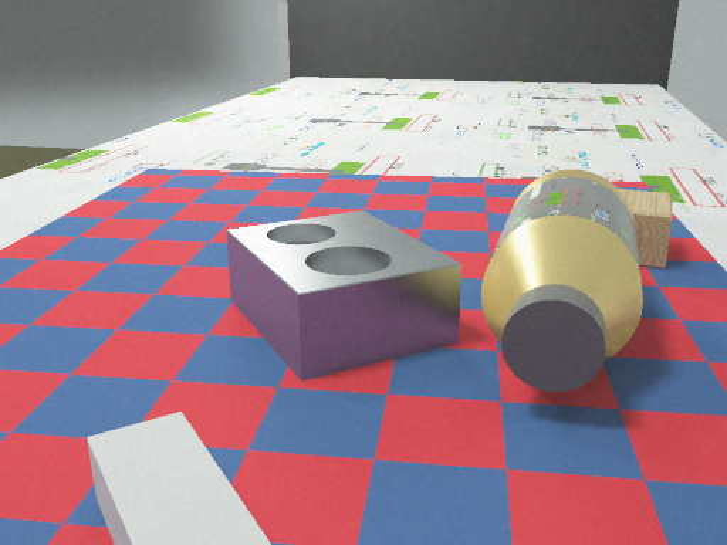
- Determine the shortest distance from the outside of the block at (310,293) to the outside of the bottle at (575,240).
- 0.4 inches
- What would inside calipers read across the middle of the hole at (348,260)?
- 1.3 inches
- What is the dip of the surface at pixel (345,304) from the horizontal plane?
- 90°
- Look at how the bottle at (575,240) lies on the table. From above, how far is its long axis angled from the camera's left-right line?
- 73°
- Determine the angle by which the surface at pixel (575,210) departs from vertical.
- 85°
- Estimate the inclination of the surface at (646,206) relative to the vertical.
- 89°
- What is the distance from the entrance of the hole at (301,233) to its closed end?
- 0.3 inches
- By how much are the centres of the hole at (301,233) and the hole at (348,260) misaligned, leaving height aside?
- 1.5 inches
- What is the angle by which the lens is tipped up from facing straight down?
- 69°
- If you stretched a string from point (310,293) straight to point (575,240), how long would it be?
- 3.5 inches
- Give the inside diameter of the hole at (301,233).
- 1.1 inches
